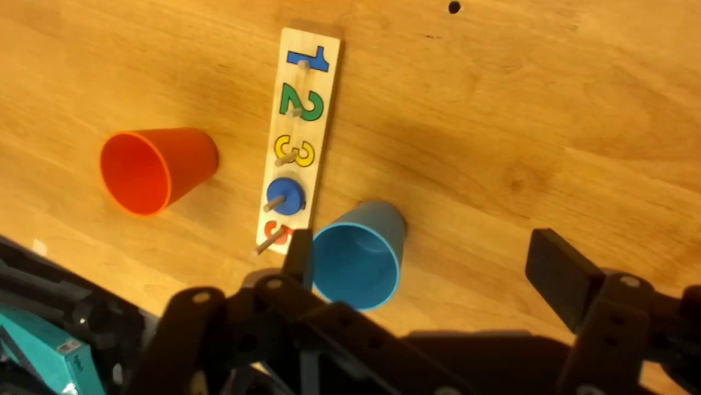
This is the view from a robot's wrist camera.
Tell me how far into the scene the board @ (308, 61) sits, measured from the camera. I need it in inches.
13.7 inches.

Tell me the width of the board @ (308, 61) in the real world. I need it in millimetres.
55 millimetres.

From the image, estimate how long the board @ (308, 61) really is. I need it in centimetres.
21.9 centimetres.

